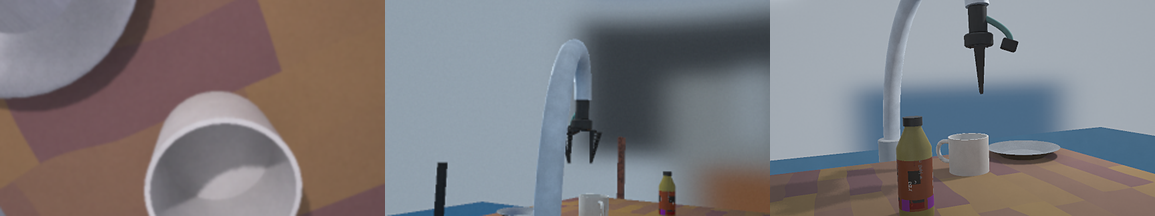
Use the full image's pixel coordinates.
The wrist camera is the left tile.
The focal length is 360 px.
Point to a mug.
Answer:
(221, 181)

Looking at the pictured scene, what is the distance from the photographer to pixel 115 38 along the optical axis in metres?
0.24

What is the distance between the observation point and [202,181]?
28.1 cm

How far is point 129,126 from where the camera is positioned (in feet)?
0.90

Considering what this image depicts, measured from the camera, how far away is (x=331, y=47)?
0.26m

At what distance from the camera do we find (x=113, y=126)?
276 mm

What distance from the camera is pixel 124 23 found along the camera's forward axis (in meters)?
0.24
